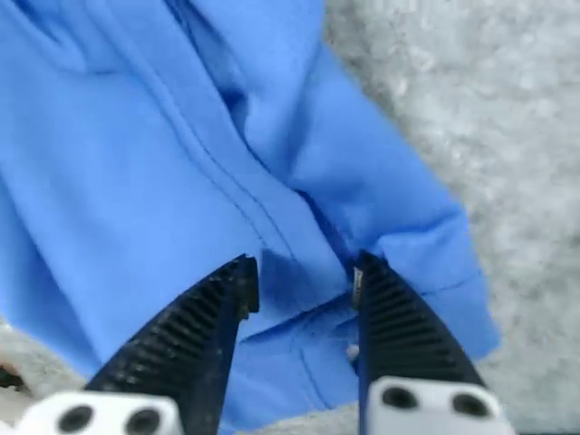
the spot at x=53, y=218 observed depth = 13.7 cm
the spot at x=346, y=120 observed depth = 10.3 cm
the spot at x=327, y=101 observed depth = 10.2 cm
